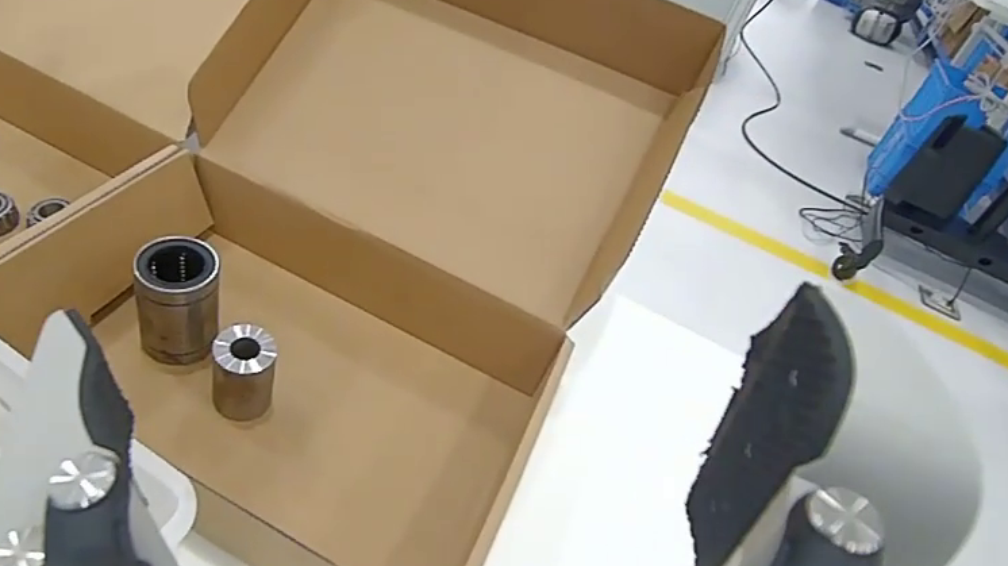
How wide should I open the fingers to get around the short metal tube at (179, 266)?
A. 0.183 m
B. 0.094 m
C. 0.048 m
C.
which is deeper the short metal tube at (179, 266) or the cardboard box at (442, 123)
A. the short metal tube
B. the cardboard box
B.
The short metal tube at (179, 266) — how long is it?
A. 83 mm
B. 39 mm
A.
